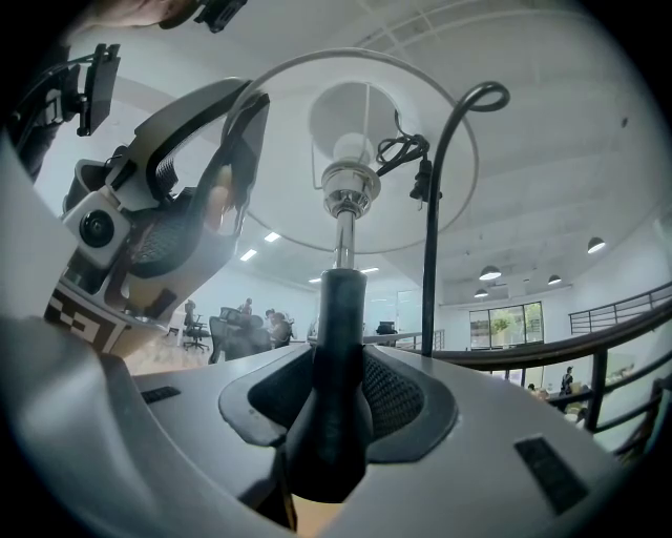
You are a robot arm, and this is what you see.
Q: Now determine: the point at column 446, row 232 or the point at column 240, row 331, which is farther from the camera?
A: the point at column 446, row 232
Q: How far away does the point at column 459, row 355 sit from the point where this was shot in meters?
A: roughly 0.49 meters
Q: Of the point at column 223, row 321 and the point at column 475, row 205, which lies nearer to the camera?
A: the point at column 223, row 321
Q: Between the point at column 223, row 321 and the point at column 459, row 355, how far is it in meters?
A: roughly 2.09 meters
